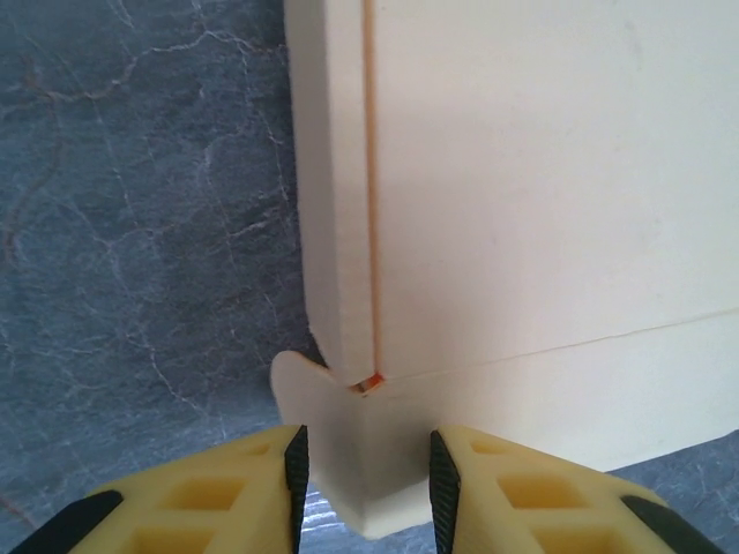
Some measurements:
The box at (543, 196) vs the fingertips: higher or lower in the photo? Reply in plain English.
In the photo, the box at (543, 196) appears higher than the fingertips.
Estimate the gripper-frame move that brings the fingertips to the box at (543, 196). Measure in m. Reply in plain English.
The TCP reaches the box at (543, 196) after a tool-frame translation of 0.034 m right, 0.048 m up and 0.018 m forward.
